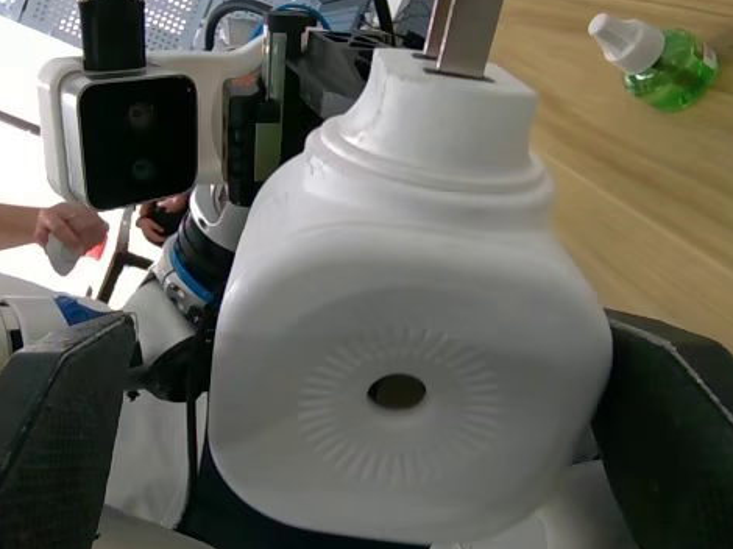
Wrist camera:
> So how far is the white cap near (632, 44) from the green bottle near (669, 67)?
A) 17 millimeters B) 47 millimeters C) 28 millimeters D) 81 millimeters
C) 28 millimeters
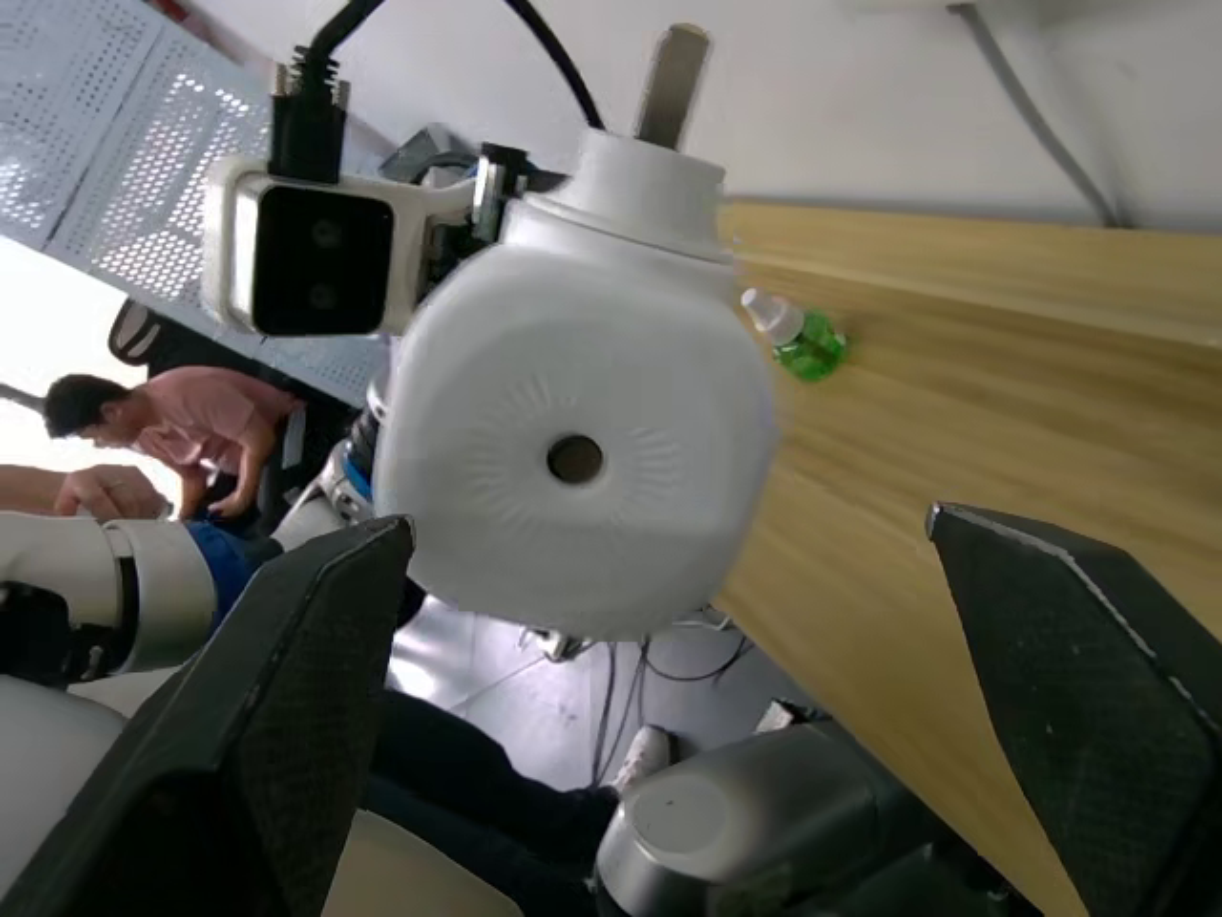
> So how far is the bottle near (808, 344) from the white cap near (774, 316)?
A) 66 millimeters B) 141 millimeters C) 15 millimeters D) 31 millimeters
D) 31 millimeters
